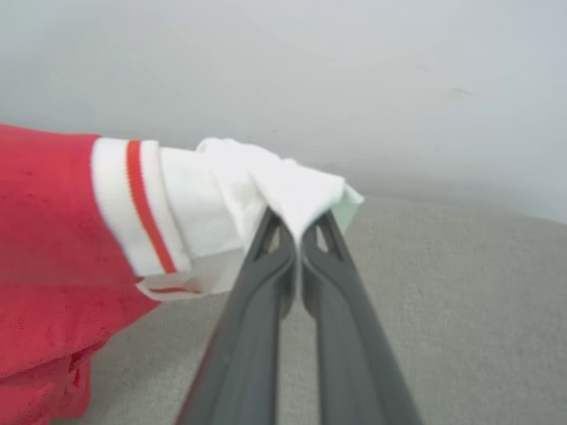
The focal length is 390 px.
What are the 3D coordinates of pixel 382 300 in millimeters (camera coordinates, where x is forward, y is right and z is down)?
(350, 88, 78)

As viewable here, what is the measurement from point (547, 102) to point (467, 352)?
0.337m

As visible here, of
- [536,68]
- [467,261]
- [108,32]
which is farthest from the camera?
[108,32]

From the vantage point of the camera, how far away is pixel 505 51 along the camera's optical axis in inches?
16.46

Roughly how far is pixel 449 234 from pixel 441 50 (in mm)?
215

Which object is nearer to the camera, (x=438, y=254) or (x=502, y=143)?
(x=438, y=254)

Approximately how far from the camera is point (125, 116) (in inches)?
23.04

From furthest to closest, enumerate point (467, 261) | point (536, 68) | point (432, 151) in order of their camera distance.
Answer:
point (432, 151), point (536, 68), point (467, 261)

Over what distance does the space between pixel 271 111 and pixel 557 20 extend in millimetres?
354

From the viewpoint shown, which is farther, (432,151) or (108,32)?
(432,151)

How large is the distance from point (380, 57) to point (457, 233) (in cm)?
22.4

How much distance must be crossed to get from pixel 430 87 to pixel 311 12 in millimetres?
176

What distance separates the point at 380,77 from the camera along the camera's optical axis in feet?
1.540

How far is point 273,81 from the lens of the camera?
49.9 cm

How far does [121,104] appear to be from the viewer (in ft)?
1.859

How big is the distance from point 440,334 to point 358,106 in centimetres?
30.5

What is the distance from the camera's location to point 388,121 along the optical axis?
20.39 inches

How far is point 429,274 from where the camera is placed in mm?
370

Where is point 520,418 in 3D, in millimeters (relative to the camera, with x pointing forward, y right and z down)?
(291, 178, 155)

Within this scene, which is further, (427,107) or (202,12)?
(427,107)

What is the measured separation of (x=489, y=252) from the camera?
0.392 metres

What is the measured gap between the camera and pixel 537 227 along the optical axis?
1.393 feet

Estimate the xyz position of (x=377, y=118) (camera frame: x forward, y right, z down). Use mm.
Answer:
(516, 128, -129)
